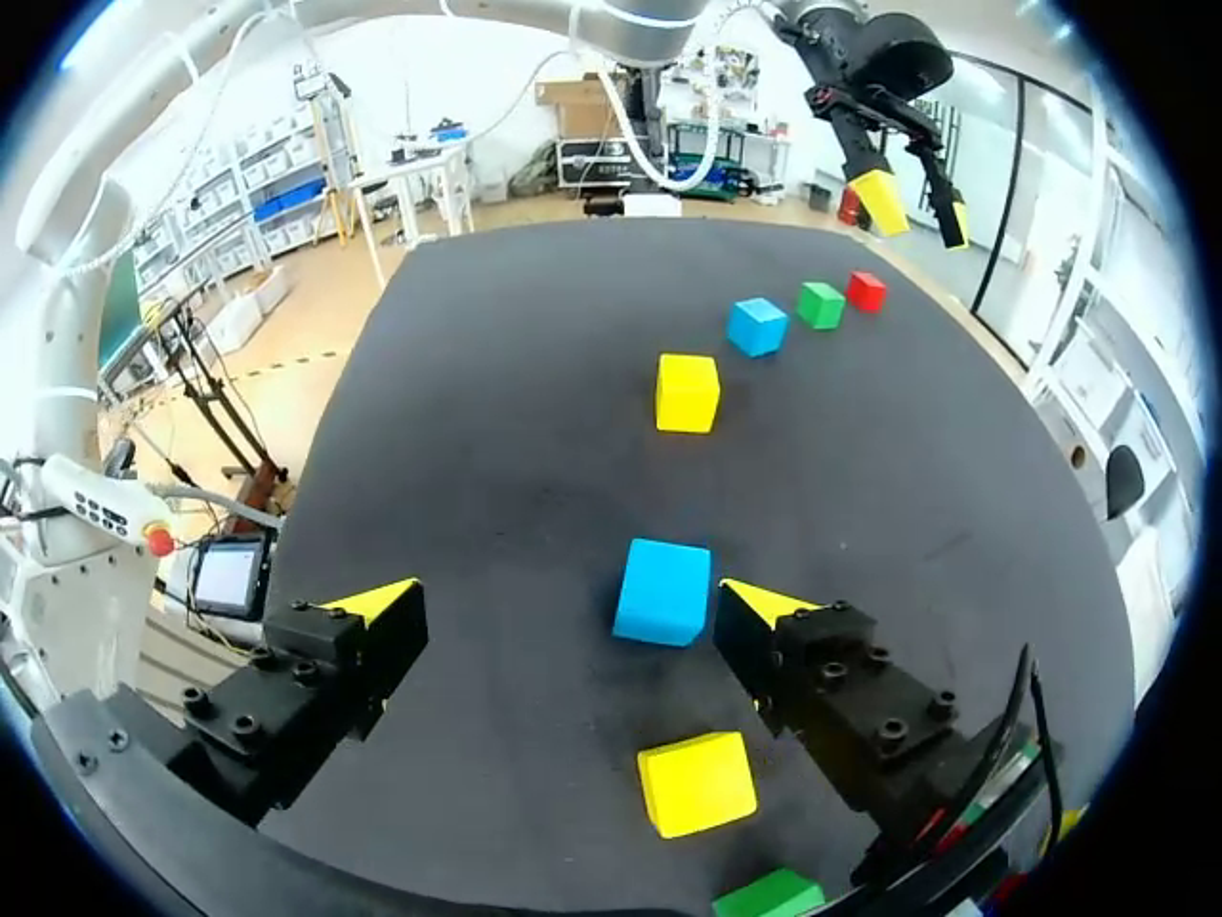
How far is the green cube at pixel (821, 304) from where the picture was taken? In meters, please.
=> 0.275 meters
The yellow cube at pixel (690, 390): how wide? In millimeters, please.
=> 32 millimeters
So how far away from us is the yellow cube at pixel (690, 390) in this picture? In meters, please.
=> 0.197 meters
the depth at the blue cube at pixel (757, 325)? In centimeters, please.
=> 24.6 centimeters
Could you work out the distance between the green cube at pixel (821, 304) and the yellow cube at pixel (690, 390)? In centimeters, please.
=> 18.3 centimeters
